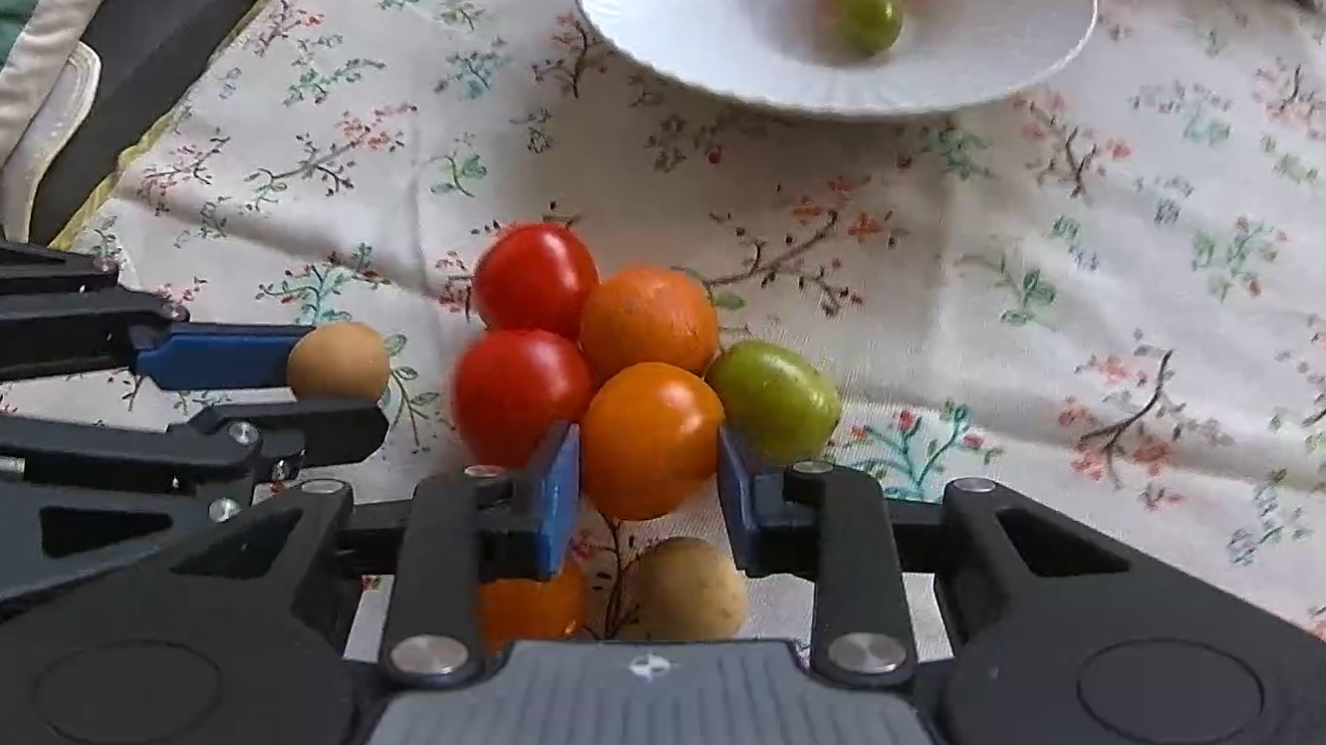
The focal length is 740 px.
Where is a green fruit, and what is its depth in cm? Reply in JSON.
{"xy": [775, 401], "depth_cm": 17.5}
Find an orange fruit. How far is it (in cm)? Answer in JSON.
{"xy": [649, 322], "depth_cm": 19.0}
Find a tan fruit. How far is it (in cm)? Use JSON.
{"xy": [688, 596], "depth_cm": 15.2}
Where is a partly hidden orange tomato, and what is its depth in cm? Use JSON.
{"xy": [529, 606], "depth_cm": 13.9}
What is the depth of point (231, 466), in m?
0.127
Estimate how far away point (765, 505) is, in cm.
10.1
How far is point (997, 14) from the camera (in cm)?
26.5
